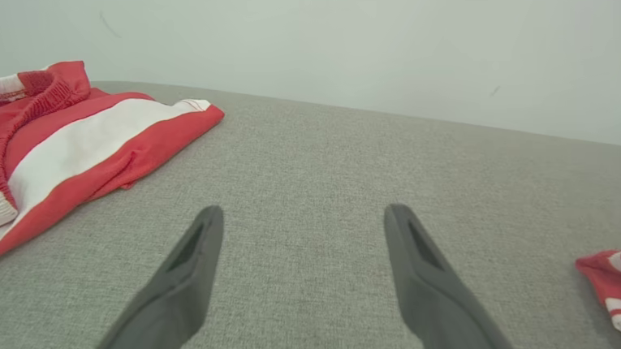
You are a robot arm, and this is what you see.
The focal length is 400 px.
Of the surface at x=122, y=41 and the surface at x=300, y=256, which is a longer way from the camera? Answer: the surface at x=122, y=41
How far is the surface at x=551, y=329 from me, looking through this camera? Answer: 0.204 meters
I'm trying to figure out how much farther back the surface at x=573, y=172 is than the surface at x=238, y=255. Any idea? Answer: 0.142 meters
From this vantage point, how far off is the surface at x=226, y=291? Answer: 0.199 meters
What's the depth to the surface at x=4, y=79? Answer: 0.305 meters
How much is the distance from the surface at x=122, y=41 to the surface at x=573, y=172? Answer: 0.589 meters
